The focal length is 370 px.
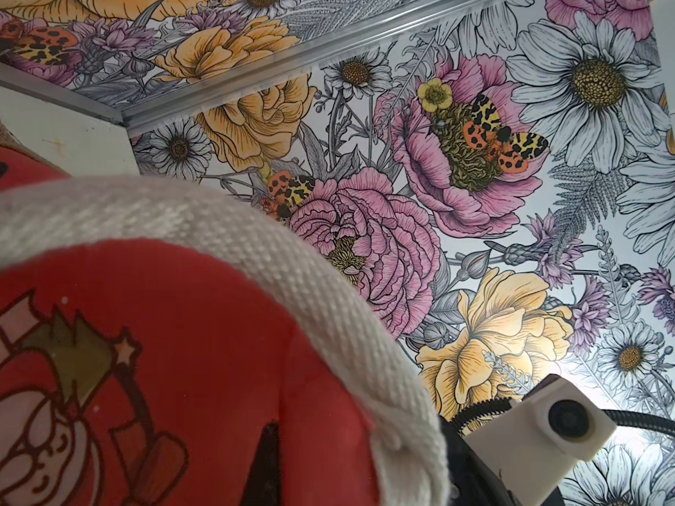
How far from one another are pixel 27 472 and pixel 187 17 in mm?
487

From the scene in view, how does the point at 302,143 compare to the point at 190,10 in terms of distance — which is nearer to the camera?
the point at 190,10

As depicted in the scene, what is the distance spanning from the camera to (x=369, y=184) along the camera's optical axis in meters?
0.738

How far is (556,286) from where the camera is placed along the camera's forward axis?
2.599 feet

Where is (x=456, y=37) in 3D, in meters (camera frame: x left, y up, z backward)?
(-0.214, 0.373, -0.706)

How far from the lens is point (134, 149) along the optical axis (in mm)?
686

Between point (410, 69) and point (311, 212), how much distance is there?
310 millimetres

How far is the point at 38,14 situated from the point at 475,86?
67.8cm

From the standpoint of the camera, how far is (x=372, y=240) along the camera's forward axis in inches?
29.76

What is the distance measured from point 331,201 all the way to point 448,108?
0.271 metres

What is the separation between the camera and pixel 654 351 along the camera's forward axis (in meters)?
0.826

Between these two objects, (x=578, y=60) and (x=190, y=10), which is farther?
(x=578, y=60)

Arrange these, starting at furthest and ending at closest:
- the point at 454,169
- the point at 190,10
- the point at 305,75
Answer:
the point at 454,169 → the point at 305,75 → the point at 190,10

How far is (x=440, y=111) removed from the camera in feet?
2.383

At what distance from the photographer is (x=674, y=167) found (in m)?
0.773

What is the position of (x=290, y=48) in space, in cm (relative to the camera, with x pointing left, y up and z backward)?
(8.8, 34.3, -65.0)

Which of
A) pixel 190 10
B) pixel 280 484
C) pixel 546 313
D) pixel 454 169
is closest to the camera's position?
pixel 280 484

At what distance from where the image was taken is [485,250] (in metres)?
0.773

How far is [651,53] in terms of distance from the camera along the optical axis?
73.8cm

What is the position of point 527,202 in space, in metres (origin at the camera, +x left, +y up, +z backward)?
(-0.353, 0.092, -0.764)

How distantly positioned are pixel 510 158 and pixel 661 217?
0.300 metres

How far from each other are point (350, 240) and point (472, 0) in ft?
1.500

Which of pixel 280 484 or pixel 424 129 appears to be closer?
pixel 280 484
